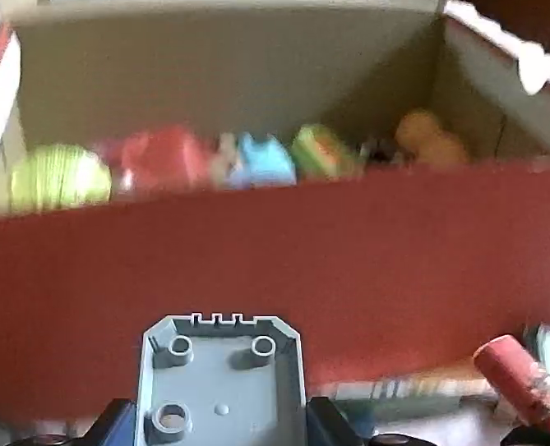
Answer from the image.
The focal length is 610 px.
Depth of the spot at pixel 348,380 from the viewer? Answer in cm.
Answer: 29.6 cm.
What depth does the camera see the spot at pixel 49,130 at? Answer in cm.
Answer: 43.2 cm.
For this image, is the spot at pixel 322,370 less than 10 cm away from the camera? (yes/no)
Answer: No.
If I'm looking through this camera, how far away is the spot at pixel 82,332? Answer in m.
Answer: 0.236 m.
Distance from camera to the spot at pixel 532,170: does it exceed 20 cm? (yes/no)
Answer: Yes.
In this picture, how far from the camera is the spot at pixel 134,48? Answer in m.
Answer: 0.416 m.
